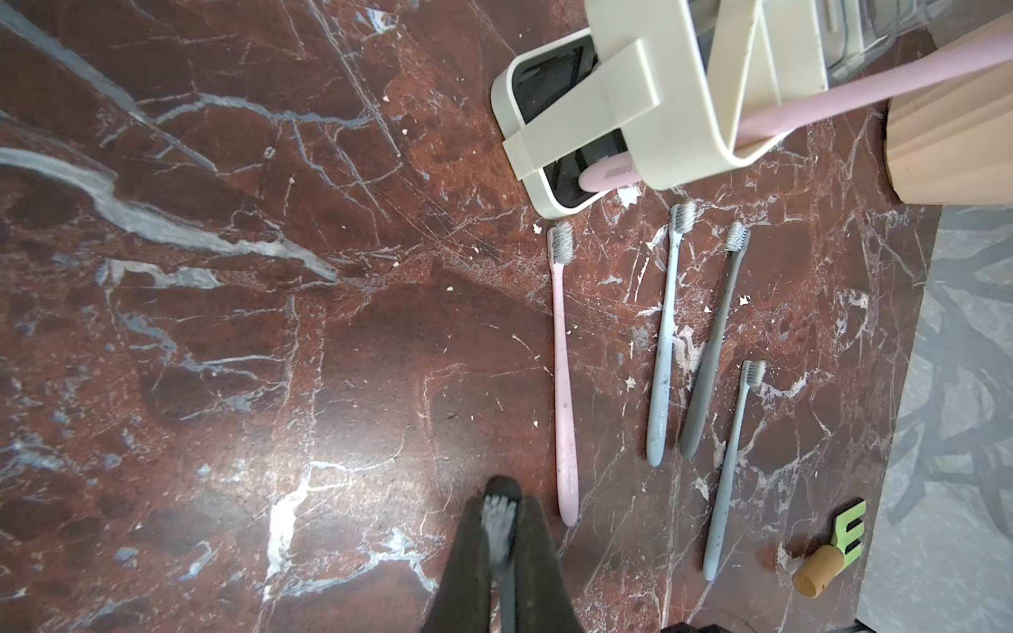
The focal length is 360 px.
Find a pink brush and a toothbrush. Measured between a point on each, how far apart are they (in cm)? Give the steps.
Pink brush: pixel (561, 233), depth ≈ 20.8 cm
Toothbrush: pixel (684, 212), depth ≈ 25.4 cm
Offset in the image plane ≈ 9.8 cm
Depth offset = 25.4 - 20.8 = 4.6 cm
Total distance = √(offset in the image plane² + depth offset²) = √(9.8² + 4.6²) = 10.8 cm
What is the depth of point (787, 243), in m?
0.338
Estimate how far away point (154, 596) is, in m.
0.148
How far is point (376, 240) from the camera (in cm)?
17.6
